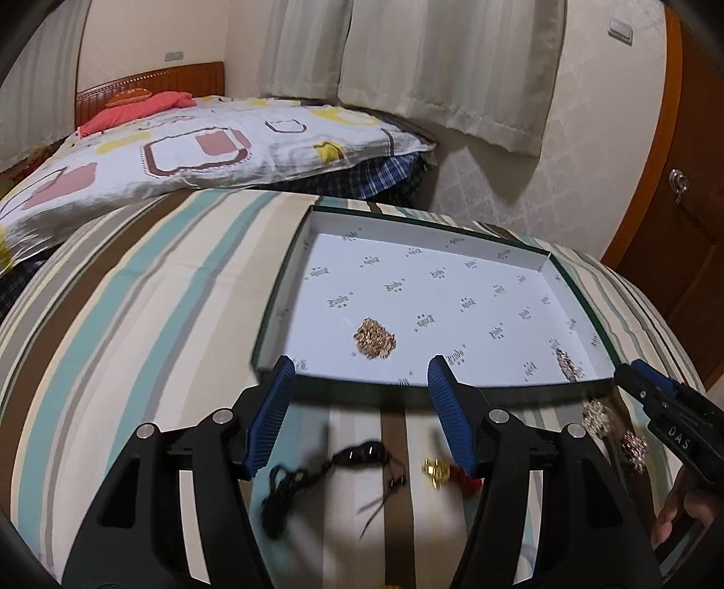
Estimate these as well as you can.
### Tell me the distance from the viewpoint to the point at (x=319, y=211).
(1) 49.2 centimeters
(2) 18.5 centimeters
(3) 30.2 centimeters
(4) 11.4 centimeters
(3) 30.2 centimeters

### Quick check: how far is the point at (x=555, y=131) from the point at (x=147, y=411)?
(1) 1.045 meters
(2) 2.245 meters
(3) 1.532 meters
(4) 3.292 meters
(1) 1.045 meters

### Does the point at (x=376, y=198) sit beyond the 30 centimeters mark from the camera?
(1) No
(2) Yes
(2) Yes

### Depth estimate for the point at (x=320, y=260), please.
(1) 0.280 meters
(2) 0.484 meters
(1) 0.280 meters

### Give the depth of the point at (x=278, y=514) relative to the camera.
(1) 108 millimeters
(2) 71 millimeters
(1) 108 millimeters

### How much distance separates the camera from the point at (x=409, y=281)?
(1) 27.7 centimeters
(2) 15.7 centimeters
(1) 27.7 centimeters

